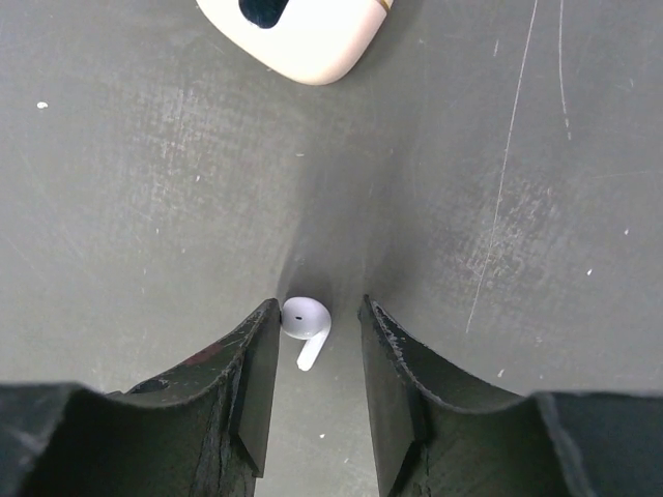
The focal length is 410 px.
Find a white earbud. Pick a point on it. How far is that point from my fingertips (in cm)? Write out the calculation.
Where the fingertips would meet: pixel (321, 307), depth ≈ 14.9 cm
White earbud: pixel (305, 316), depth ≈ 14.9 cm
Ahead = object depth − fingertip depth = 14.9 − 14.9 = 0.0 cm
Right of the fingertips ≈ -0.6 cm
Down from the fingertips ≈ 0.3 cm
Straight-line distance = √(ahead² + right² + down²) = √(0.0² + (-0.6)² + 0.3²) = 0.7 cm
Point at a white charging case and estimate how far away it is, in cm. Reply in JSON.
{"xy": [318, 38], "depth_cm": 10.6}
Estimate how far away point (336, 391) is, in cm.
16.6
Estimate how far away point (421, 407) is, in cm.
6.3
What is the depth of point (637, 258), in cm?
13.1
